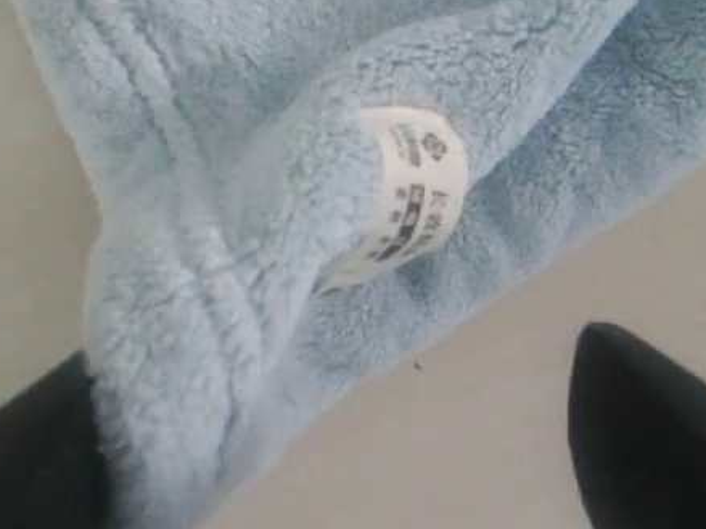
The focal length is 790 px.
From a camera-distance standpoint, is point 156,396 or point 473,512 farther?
point 473,512

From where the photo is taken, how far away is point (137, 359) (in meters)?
0.10

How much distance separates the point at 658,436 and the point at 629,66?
10.5 centimetres

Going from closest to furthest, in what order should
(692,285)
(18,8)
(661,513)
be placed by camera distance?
(661,513) → (18,8) → (692,285)

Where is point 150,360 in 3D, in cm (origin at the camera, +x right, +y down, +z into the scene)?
(-2.6, 1.3, 10.5)

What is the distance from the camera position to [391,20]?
16.1 cm

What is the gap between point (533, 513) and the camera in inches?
8.59

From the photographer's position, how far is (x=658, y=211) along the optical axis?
200mm

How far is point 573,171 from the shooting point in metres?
0.18

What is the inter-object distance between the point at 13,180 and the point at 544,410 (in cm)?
14.0

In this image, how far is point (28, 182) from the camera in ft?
0.54

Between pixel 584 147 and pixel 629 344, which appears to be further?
pixel 584 147

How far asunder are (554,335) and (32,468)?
14.6cm

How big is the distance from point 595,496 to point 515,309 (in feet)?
0.28

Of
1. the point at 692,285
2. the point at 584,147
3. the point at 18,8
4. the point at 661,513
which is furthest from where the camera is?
the point at 692,285

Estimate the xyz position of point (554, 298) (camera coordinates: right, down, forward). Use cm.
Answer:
(5.1, 0.8, 20.0)

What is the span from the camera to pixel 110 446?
105 mm

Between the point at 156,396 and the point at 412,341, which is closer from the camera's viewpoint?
the point at 156,396

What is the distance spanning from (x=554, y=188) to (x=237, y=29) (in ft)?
0.26

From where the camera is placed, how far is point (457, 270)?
0.18 meters

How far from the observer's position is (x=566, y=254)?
7.67 inches

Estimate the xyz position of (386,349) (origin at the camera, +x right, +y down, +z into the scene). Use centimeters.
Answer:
(0.8, 1.9, 18.3)

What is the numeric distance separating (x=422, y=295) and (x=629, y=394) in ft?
0.27
